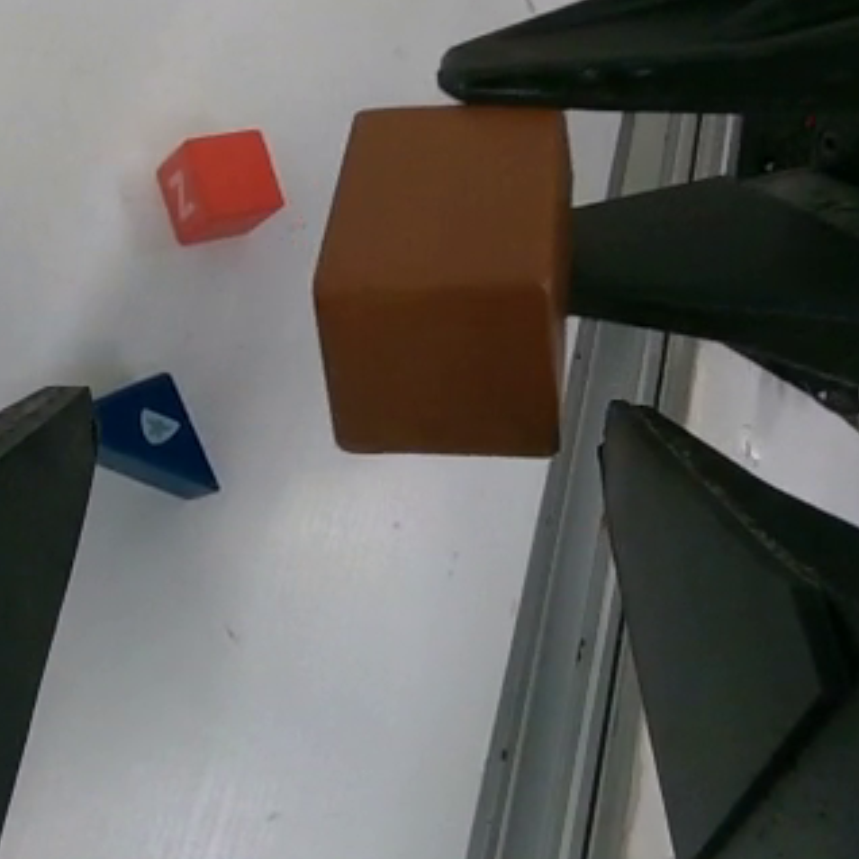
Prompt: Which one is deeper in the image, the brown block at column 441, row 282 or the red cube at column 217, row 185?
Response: It would be the red cube.

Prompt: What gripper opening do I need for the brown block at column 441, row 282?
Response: Something like 1.2 in.

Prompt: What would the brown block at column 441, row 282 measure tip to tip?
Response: Around 1.9 in long.

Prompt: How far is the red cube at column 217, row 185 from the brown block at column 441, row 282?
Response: roughly 9.3 in

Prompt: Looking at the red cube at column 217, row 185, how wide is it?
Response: Maybe 1.5 in.

